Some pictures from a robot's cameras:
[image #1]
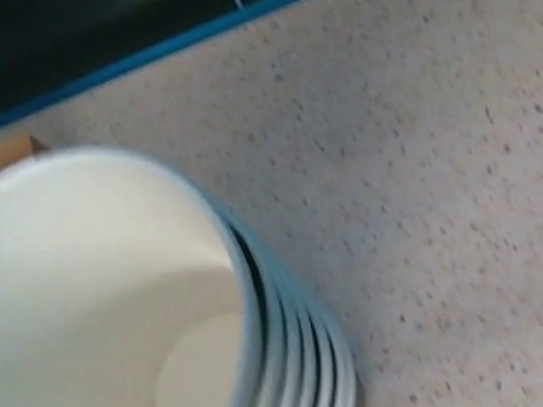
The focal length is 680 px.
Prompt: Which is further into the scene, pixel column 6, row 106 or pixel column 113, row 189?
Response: Pixel column 6, row 106.

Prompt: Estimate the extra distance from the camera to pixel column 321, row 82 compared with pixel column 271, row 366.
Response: 0.245 metres.

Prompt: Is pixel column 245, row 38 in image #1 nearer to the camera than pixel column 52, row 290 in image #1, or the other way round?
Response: Pixel column 52, row 290 in image #1.

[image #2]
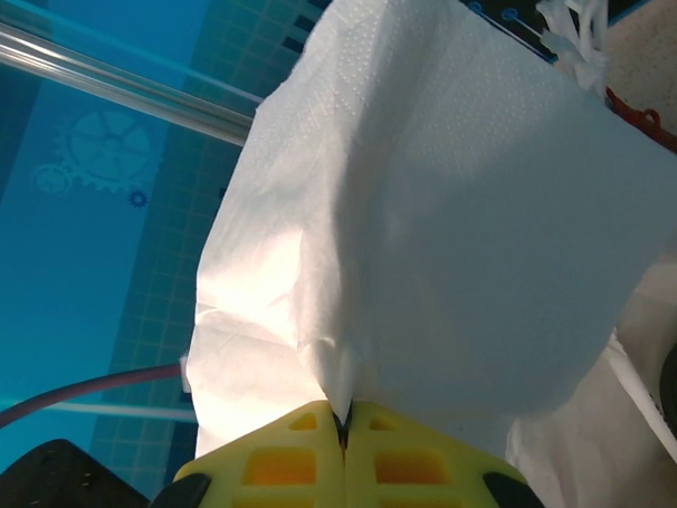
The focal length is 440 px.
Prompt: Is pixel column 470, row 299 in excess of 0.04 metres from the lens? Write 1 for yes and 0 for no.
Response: 1

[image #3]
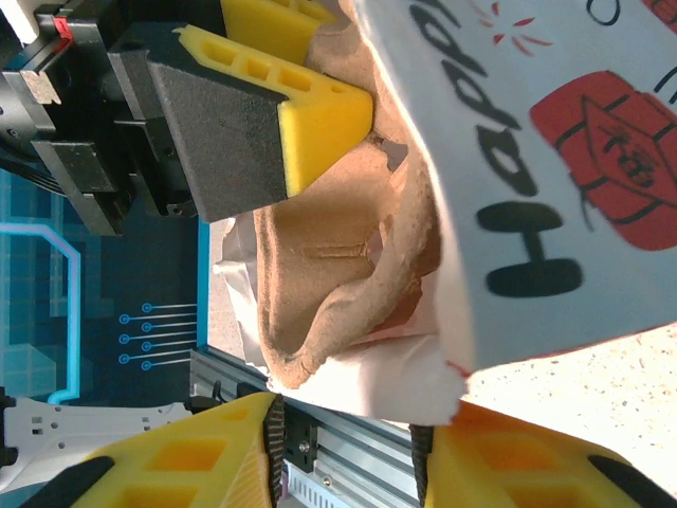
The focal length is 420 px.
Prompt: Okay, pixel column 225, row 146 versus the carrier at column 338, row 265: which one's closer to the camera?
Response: Pixel column 225, row 146.

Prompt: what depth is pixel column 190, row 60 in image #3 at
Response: 0.111 metres.

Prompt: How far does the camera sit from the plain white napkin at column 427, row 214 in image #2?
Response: 0.104 metres.

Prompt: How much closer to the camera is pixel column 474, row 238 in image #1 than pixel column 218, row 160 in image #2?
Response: 0.451 metres.

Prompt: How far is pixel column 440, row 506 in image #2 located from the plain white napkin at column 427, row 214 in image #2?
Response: 0.064 metres.

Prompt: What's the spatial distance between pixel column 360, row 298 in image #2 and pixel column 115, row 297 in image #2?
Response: 0.675 metres.

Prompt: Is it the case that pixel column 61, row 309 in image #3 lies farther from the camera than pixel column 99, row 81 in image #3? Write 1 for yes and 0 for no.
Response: 1

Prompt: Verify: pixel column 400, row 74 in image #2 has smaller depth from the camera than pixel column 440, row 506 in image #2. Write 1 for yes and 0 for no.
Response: 0

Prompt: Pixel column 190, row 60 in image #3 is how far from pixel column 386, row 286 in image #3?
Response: 0.084 metres.

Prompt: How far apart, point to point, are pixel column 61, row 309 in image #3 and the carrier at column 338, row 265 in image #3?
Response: 0.721 metres.

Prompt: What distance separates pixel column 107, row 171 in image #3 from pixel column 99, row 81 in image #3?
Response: 0.027 metres.

